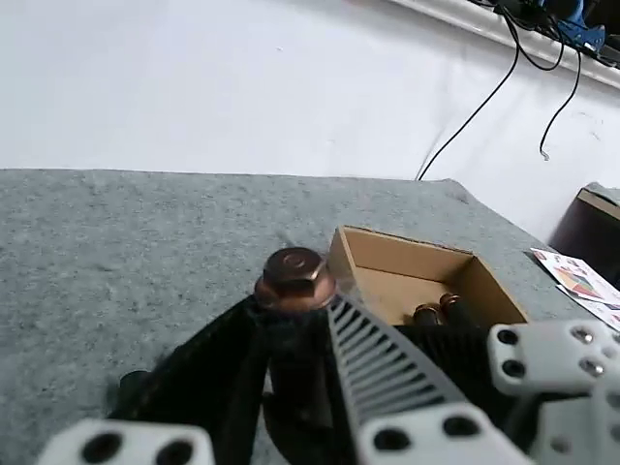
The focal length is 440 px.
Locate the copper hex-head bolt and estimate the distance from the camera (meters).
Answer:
(293, 276), 0.108 meters

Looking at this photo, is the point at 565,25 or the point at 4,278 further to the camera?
the point at 565,25

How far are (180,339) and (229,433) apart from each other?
22.1 cm

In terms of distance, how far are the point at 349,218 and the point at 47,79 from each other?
12.95 inches

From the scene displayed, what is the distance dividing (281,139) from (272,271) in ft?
1.482

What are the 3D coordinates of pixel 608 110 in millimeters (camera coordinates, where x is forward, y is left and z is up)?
(891, -607, 248)

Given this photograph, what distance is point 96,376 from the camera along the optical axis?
0.246 meters

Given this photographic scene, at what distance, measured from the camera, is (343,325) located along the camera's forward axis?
10.5 cm

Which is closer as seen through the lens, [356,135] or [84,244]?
[84,244]

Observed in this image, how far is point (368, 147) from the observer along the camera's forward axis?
2.068ft

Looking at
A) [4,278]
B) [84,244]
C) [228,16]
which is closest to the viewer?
[4,278]

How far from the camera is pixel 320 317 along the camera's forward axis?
0.364 ft

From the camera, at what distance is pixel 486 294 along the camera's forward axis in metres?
0.407

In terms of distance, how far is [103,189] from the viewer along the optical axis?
16.20 inches

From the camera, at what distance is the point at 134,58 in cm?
40.9

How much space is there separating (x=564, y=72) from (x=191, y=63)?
64.4 centimetres

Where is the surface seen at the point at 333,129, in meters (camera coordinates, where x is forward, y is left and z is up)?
(0.578, -0.030, 0.137)

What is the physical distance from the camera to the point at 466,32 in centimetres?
60.5
